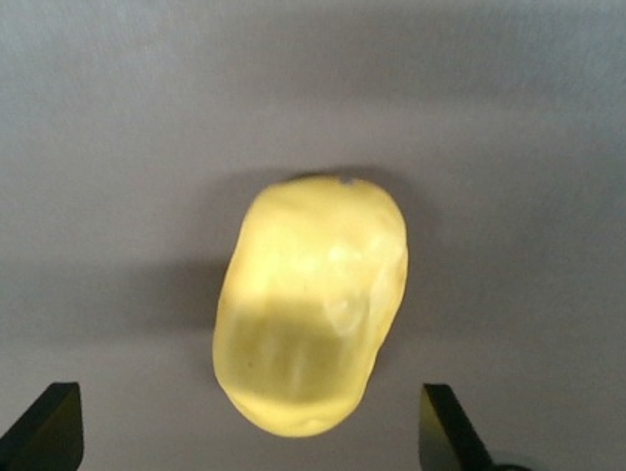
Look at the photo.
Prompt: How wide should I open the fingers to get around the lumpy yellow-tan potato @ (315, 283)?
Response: 5.5 cm

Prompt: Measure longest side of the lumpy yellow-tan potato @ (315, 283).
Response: 8.7 cm

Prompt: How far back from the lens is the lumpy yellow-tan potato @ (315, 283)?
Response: 17.4 cm

